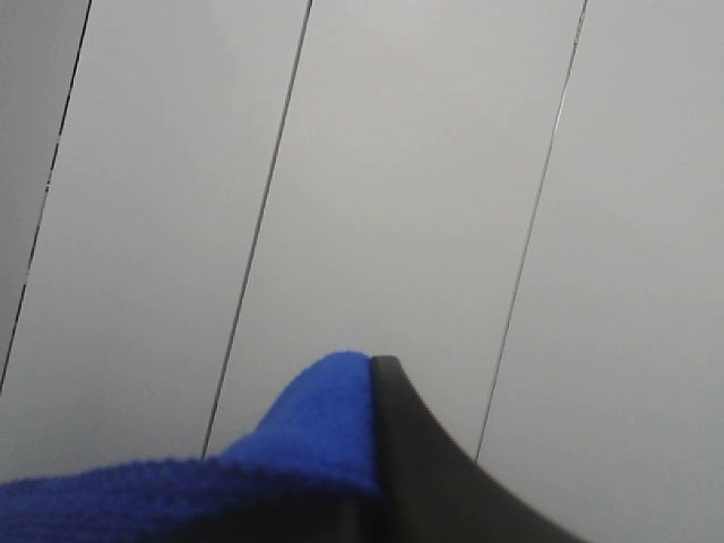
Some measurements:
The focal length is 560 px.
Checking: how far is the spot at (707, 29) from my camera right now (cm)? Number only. 54.8
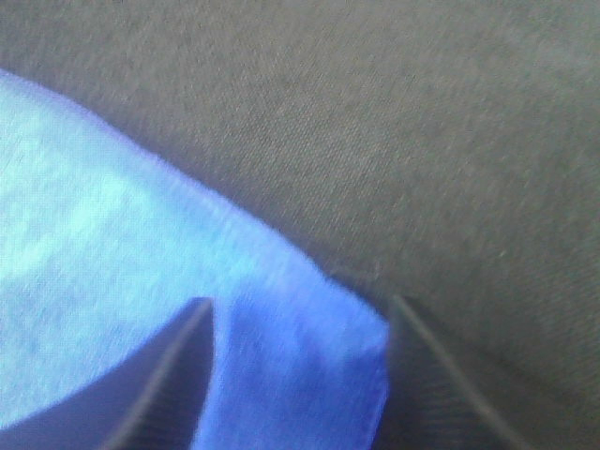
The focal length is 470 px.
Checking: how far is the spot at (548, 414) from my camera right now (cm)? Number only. 7.0
